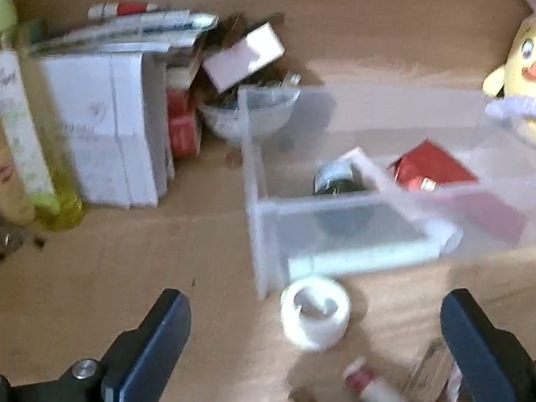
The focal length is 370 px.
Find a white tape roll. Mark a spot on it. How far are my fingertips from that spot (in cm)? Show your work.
Where the fingertips would meet: at (314, 290), depth ≈ 13.1 cm
White tape roll: at (314, 304), depth ≈ 22.0 cm
Ahead = object depth - fingertip depth = 22.0 - 13.1 = 8.9 cm
Right of the fingertips ≈ 0.0 cm
Down from the fingertips ≈ 3.3 cm
Distance = sqrt(ahead^2 + right^2 + down^2) = sqrt(8.9^2 + 0.0^2 + 3.3^2) = 9.5 cm
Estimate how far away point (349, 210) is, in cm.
19.7
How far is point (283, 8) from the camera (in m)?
0.371
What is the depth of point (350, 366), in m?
0.181
